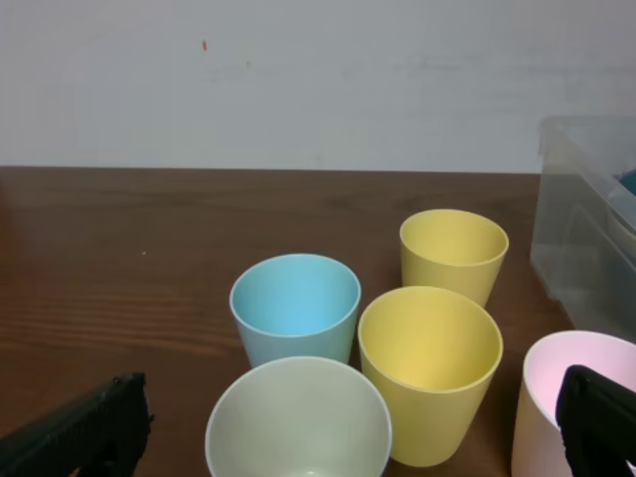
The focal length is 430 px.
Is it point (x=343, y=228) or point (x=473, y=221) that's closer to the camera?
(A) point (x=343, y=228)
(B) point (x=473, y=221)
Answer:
(B)
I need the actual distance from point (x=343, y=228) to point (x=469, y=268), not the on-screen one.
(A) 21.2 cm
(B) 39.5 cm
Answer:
(A)
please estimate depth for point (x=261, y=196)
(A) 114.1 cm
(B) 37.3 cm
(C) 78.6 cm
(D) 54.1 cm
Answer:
(D)
